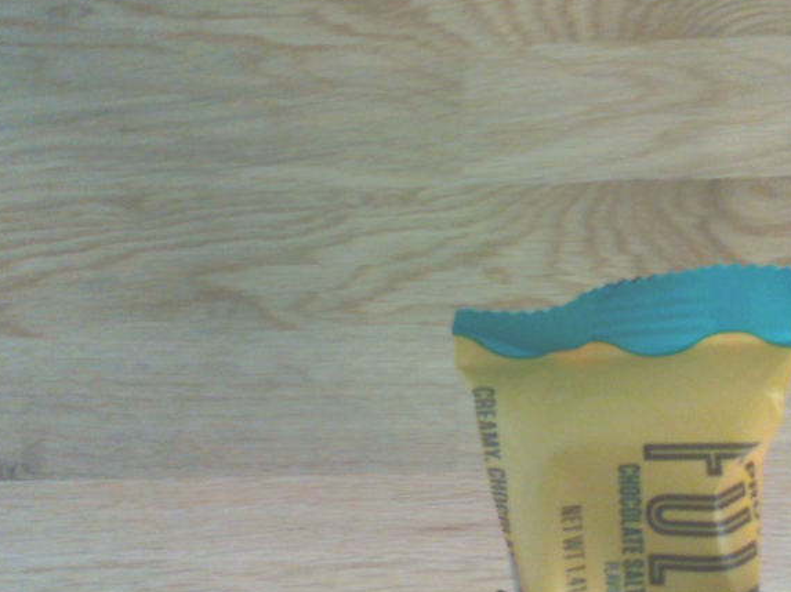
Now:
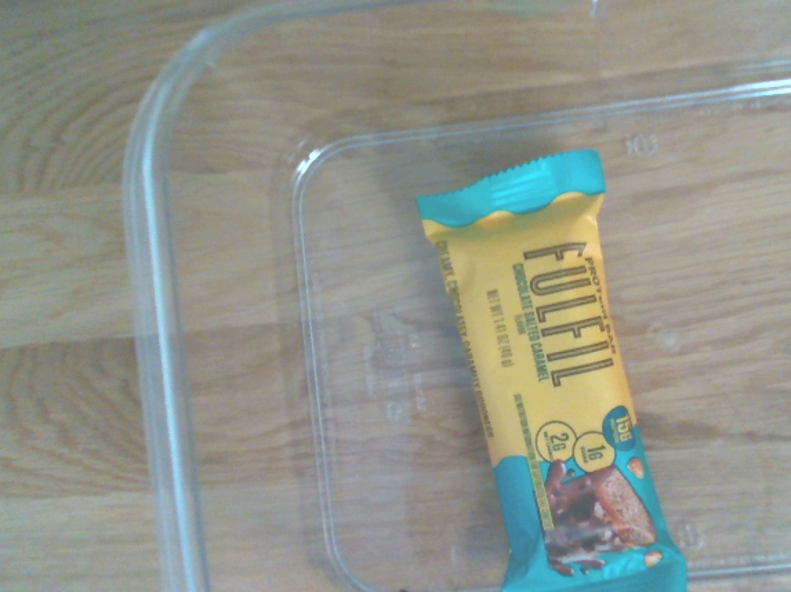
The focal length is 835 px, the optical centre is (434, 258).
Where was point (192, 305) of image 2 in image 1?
[780, 156]
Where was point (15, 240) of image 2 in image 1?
[614, 85]
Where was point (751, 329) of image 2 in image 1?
out of view
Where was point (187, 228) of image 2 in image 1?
[779, 85]
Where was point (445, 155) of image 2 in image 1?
out of view
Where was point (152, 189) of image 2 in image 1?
out of view
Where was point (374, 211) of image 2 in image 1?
out of view
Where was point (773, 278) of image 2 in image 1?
out of view
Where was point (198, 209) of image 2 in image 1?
[790, 68]
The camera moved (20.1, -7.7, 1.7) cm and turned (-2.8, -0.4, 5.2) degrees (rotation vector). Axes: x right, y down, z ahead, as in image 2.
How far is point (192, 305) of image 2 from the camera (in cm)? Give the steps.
Match in image 1: (780, 156)
Lens distortion: small
With the camera's turn undone = (780, 156) rotated by (2.8, 0.4, -5.2) degrees = (777, 82)
Disparity in x = 777 − 192 = 585 px
Pixels from centre = 777 − 434 = 343 px
Depth = (focal length × move right − pixels from centre × move ahead) / disparity = (835 × 20.1 − 343 × 1.7) / 585 = (16783.5 − 583.1) / 585 = 16200.4 / 585 = 27.7 cm
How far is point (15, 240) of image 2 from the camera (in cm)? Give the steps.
Match in image 1: (614, 85)
Lens distortion: small
With the camera's turn undone = (614, 85) rotated by (2.8, 0.4, -5.2) degrees = (604, 26)
Disparity in x = 604 − 15 = 589 px
Pixels from centre = 604 − 434 = 170 px
Depth = (focal length × move right − pixels from centre × move ahead) / disparity = (835 × 20.1 − 170 × 1.7) / 589 = (16783.5 − 289) / 589 = 16494.5 / 589 = 28.0 cm
